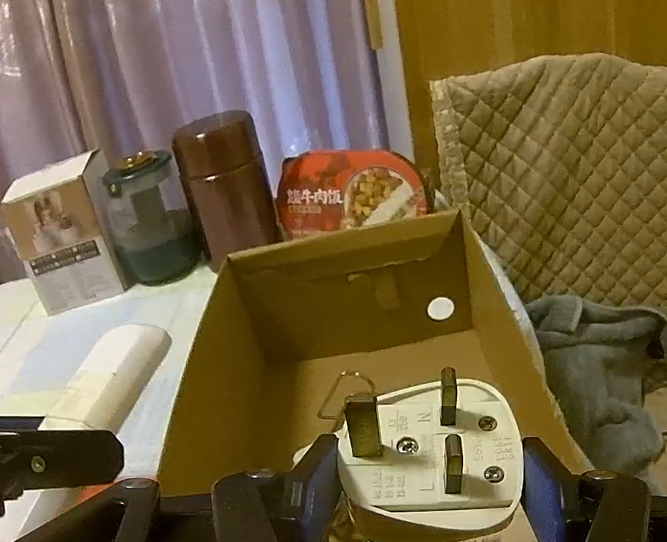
[INFO] pixel [633, 410] observed depth: 76.4 cm
[INFO] camera range to pixel [359, 85]: 155.8 cm
[INFO] more distant of pixel [94, 105] / pixel [169, 470]: Pixel [94, 105]
[INFO] pixel [509, 20] depth estimate: 69.6 cm
[INFO] depth of pixel [264, 379]: 53.9 cm
[INFO] distance pixel [169, 470] to pixel [264, 379]: 23.8 cm
[INFO] pixel [143, 105] z distance from camera: 157.3 cm
